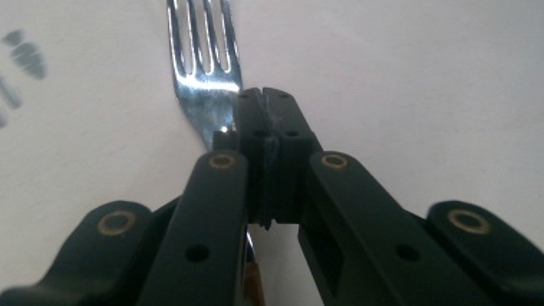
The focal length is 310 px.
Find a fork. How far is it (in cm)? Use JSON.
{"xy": [208, 81], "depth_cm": 10.7}
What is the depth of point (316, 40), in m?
0.12
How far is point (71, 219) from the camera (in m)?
0.10
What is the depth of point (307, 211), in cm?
8.4
